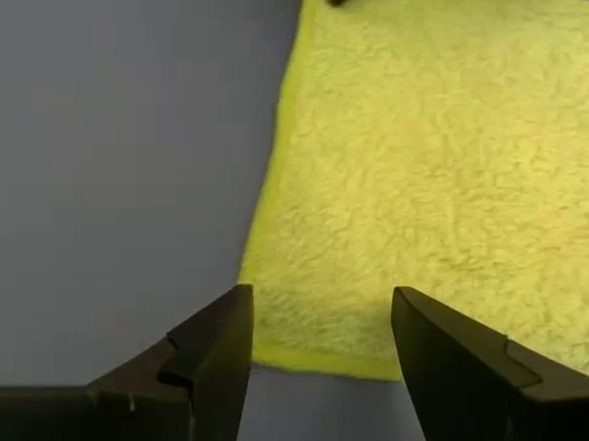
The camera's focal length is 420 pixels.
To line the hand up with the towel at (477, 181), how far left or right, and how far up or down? Right by 5.3 cm and up by 2.5 cm.
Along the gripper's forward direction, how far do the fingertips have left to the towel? 3.4 cm.
